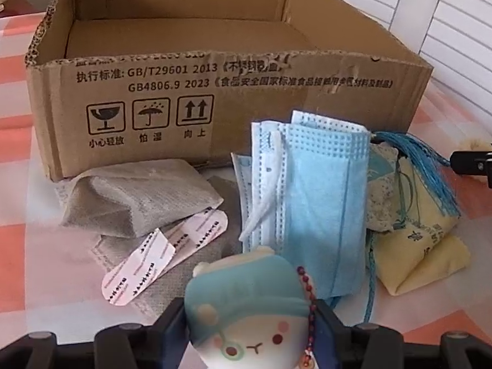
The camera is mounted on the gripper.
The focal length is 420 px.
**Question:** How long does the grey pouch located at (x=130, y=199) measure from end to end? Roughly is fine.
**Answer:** About 7 centimeters

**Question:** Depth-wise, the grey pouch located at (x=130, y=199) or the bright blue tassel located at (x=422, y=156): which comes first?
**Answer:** The grey pouch

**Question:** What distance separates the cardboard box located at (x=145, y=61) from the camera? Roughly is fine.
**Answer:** About 19 centimeters

